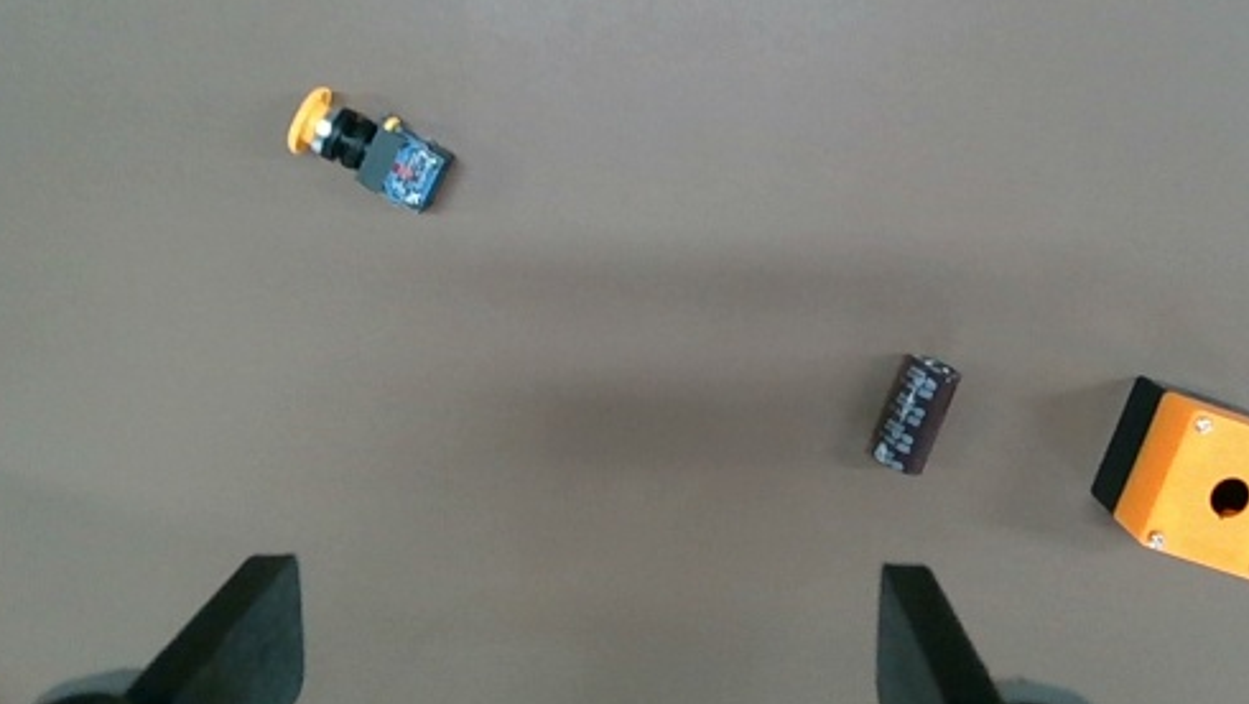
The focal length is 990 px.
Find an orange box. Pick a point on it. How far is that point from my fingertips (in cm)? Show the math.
Where the fingertips would meet: pixel (598, 587), depth ≈ 16.4 cm
Orange box: pixel (1204, 480), depth ≈ 50.4 cm
Forward = object depth − fingertip depth = 50.4 − 16.4 = 34.0 cm
Right of the fingertips ≈ 28.9 cm
Down from the fingertips ≈ 7.0 cm
Straight-line distance = √(forward² + right² + down²) = √(34.0² + 28.9² + 7.0²) = 45.2 cm
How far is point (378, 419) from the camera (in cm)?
56.5
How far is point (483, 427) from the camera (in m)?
0.566
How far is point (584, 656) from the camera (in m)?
0.587
